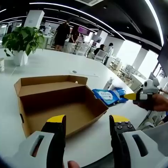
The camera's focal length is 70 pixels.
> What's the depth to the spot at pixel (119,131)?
It's 2.6 in away.
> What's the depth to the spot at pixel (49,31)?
It's 159.0 in away.
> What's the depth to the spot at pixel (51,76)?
It's 14.7 in away.
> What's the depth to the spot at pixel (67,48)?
It's 102.8 in away.
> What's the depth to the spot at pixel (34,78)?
It's 12.2 in away.
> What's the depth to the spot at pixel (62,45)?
It's 99.6 in away.
